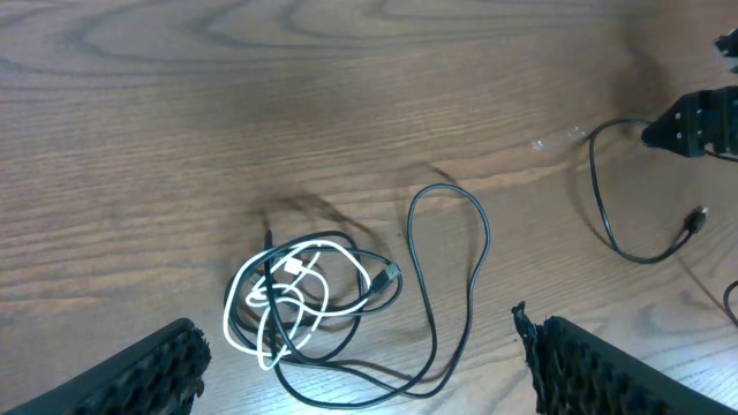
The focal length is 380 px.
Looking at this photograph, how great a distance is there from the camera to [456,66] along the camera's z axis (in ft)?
1.480

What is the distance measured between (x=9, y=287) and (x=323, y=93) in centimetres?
32.7

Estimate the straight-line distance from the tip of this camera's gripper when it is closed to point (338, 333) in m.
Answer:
0.282

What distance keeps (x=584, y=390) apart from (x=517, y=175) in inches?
15.58

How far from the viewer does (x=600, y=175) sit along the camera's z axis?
0.469m

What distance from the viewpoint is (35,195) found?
1.065 feet

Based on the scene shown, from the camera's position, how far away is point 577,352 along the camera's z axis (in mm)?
78

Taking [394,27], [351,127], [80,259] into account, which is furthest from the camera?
[394,27]

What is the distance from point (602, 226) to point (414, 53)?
12.20 inches

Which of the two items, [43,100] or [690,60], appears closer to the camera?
[43,100]

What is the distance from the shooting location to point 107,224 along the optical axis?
0.333m

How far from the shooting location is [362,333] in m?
0.367

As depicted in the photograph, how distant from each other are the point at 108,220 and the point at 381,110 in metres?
0.287

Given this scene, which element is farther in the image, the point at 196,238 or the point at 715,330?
the point at 715,330

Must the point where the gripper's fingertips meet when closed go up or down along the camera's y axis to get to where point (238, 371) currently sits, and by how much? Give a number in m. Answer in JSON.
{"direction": "down", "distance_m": 0.114}

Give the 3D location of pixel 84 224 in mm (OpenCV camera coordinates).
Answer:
(-255, 14, 329)

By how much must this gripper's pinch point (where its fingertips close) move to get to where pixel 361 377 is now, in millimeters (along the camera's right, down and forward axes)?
(-9, 129, 264)

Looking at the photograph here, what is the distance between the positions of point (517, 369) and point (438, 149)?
0.253 m

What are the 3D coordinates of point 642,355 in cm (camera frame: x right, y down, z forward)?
(31.8, 17.3, 43.4)

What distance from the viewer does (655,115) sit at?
1.672ft

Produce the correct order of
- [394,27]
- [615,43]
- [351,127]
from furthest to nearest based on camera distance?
[615,43] > [394,27] > [351,127]

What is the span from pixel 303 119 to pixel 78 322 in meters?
0.272

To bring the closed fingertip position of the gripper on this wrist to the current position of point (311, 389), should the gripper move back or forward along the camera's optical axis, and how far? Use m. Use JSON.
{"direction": "forward", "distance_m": 0.251}

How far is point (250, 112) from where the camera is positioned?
38.3 cm

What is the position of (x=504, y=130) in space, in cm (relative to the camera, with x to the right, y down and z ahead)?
(15.9, -9.3, 44.9)

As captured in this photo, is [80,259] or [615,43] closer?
[80,259]

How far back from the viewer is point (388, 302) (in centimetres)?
36.6
